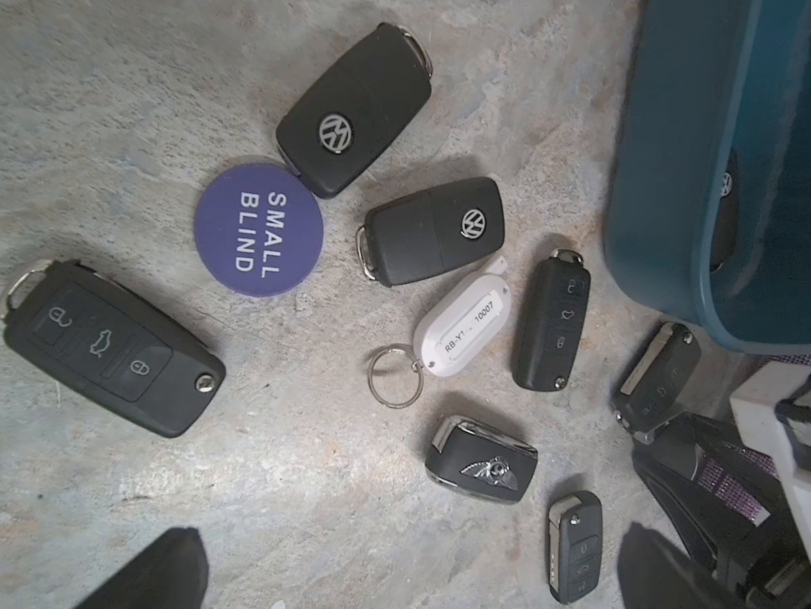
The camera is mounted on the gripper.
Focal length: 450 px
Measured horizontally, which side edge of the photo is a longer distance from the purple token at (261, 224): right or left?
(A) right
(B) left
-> (A) right
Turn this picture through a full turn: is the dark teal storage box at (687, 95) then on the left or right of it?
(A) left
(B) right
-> (B) right
